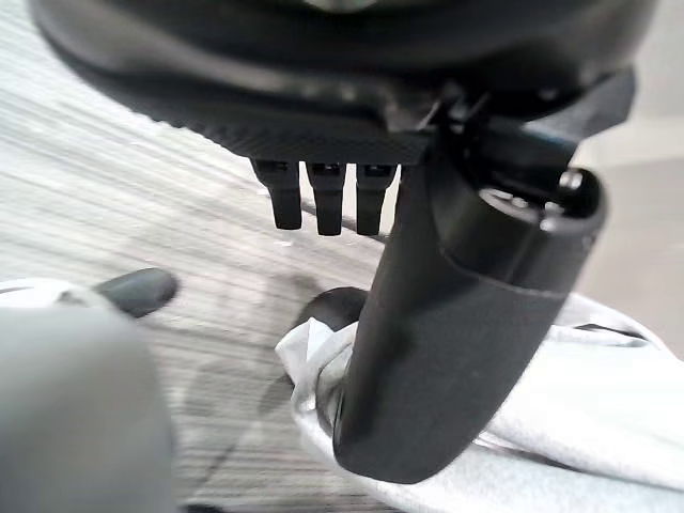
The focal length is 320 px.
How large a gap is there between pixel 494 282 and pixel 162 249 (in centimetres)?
57.5

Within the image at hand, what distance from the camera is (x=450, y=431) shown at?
0.337ft

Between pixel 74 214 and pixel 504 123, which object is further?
pixel 74 214

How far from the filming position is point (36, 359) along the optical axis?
0.079 m

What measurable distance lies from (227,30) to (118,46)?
0.055ft

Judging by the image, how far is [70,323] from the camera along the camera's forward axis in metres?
0.089

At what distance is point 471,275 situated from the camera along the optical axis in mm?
66

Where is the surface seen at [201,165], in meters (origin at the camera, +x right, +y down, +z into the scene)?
(-0.268, -0.179, 0.558)

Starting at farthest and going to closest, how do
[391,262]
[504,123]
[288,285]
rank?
[288,285] → [391,262] → [504,123]

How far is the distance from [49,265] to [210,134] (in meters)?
0.571

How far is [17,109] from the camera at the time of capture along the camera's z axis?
446 mm

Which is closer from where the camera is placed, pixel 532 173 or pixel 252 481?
pixel 532 173

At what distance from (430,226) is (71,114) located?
0.634 metres

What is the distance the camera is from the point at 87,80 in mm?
53

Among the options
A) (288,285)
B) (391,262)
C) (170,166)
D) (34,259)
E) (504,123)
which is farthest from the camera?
(288,285)

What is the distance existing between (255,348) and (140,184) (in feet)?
1.098

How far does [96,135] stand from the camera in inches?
19.26

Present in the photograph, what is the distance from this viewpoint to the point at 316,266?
675 millimetres

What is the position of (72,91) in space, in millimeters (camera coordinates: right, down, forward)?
(-420, -262, 472)

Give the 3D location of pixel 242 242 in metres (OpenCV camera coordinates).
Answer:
(-0.210, -0.049, 0.590)

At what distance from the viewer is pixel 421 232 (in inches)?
2.74

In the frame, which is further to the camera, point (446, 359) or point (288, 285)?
point (288, 285)

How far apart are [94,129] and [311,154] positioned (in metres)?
0.601
